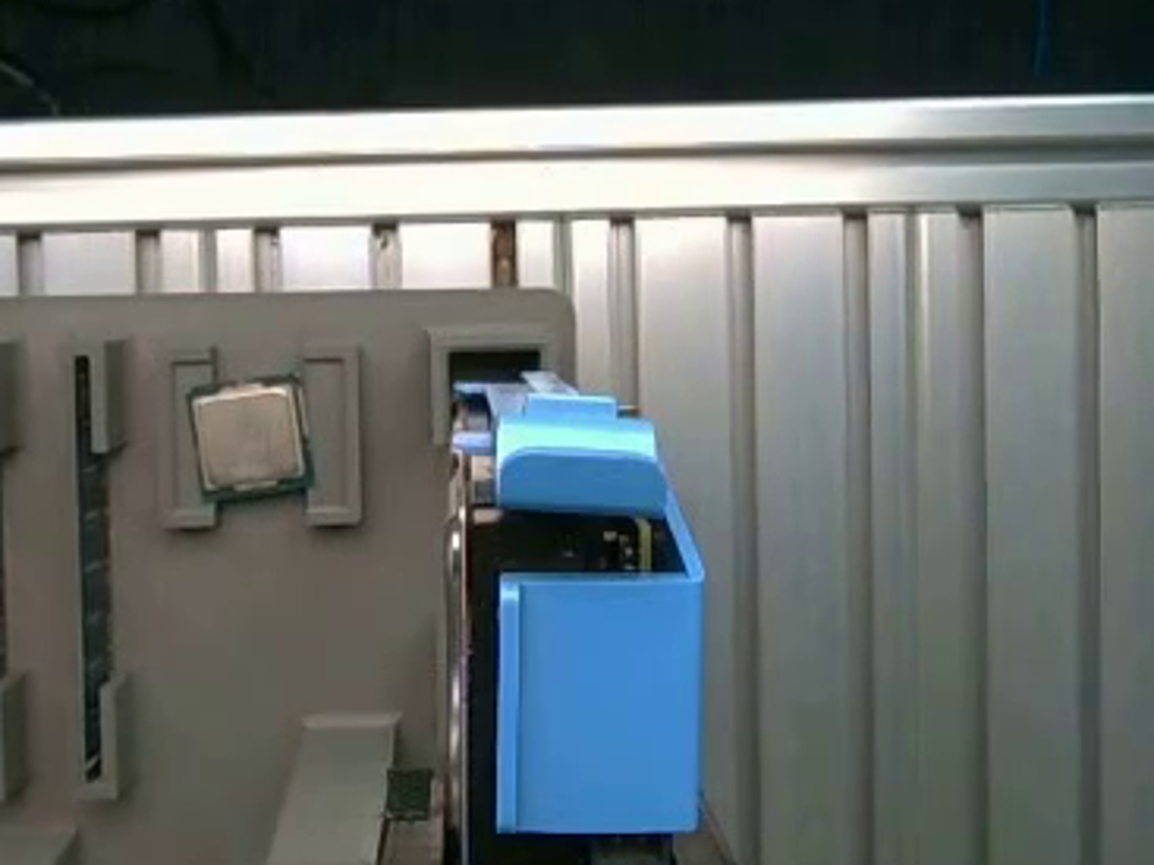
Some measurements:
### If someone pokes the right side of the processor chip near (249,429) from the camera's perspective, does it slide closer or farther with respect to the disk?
Farther

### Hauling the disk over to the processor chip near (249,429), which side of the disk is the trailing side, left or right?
Right

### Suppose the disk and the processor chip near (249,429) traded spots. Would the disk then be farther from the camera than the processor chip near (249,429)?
Yes

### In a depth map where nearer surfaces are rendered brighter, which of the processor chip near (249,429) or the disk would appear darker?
The processor chip

